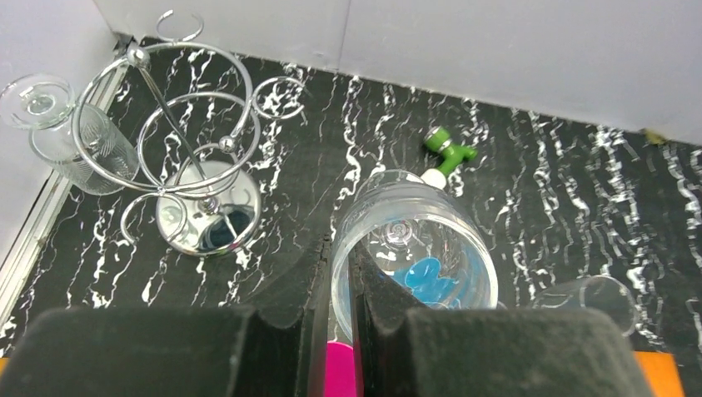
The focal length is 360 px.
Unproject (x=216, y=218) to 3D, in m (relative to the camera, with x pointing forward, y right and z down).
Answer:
(0.494, -0.187, 0.028)

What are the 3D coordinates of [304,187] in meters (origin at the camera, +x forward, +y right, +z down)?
(0.548, -0.071, -0.016)

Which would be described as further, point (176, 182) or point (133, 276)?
point (176, 182)

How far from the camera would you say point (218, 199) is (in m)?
0.499

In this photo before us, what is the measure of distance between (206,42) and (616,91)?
2.326ft

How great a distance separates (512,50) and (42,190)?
750 mm

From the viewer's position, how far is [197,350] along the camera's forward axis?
0.102 feet

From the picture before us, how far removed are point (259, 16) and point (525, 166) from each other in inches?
19.91

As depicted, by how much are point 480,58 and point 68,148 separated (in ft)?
1.856

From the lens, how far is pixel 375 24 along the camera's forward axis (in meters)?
0.554

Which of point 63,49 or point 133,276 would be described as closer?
point 133,276

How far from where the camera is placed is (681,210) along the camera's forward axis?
63.3 centimetres

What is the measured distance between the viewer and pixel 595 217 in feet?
1.977

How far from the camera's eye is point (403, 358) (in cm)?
3.3

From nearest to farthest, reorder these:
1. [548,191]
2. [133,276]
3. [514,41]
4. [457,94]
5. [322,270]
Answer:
[322,270], [133,276], [514,41], [548,191], [457,94]

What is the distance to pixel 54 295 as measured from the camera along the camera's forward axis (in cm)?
44.2

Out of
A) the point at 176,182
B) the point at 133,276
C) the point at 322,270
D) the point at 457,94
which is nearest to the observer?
the point at 322,270

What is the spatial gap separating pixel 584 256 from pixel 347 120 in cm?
43.8

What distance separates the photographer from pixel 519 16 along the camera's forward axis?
0.515 metres

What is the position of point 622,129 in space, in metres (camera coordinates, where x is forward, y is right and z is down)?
(0.689, 0.518, -0.132)

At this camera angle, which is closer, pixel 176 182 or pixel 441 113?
pixel 176 182

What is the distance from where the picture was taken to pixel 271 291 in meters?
0.090

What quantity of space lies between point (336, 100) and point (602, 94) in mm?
460
